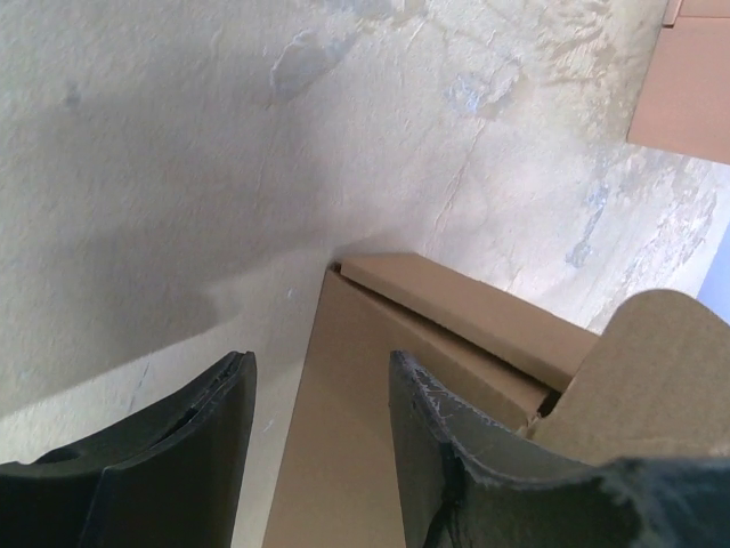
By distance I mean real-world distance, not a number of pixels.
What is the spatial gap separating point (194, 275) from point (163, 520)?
0.087 m

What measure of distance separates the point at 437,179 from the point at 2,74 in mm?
148

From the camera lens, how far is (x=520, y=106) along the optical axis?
0.220 metres

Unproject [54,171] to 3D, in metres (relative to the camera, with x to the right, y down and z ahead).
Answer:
(-0.073, -0.024, 0.111)

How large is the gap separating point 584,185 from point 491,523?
27.7cm

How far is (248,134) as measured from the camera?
0.140 metres

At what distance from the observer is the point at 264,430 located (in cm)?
19.5

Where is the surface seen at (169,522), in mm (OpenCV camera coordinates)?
(-30, 38, 73)

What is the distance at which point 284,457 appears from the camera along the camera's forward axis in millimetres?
207

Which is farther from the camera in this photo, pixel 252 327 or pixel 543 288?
pixel 543 288

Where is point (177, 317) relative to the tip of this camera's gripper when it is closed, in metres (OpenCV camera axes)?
(-0.044, -0.013, 0.001)

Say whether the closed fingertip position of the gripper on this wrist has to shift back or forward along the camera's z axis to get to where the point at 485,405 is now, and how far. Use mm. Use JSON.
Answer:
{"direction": "back", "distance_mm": 18}

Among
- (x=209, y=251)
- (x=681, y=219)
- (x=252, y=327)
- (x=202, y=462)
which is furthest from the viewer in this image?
(x=681, y=219)

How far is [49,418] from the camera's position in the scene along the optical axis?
13.4 centimetres

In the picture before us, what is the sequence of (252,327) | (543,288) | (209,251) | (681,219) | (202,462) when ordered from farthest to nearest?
1. (681,219)
2. (543,288)
3. (252,327)
4. (209,251)
5. (202,462)

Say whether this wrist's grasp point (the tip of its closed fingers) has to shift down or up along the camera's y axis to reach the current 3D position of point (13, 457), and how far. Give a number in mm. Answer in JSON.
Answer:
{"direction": "down", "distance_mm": 25}

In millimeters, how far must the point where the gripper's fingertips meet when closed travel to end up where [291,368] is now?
47

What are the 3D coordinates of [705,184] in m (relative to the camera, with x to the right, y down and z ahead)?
(0.303, -0.080, 0.446)

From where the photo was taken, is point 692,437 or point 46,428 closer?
point 692,437

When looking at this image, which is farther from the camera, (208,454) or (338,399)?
(338,399)

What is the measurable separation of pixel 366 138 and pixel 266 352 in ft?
0.276

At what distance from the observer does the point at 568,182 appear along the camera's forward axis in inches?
10.93

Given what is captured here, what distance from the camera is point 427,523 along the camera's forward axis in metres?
0.083

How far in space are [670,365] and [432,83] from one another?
12.1 cm

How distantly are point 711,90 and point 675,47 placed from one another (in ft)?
0.101

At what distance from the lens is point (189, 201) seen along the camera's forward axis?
13.6 centimetres

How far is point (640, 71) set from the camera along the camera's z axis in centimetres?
28.0
